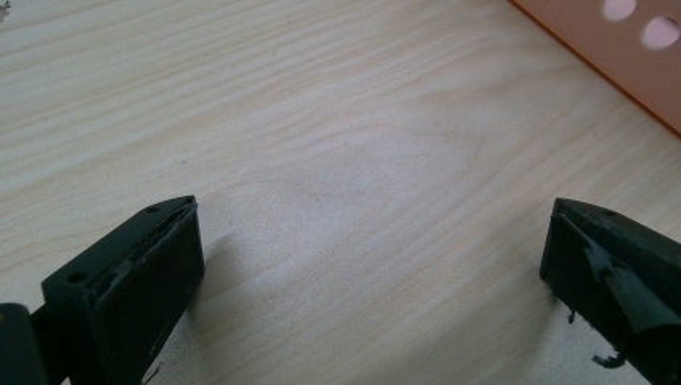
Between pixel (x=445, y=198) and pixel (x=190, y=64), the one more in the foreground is pixel (x=445, y=198).
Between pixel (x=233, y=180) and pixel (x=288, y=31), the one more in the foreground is pixel (x=233, y=180).
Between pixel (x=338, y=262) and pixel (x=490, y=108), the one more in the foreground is pixel (x=338, y=262).
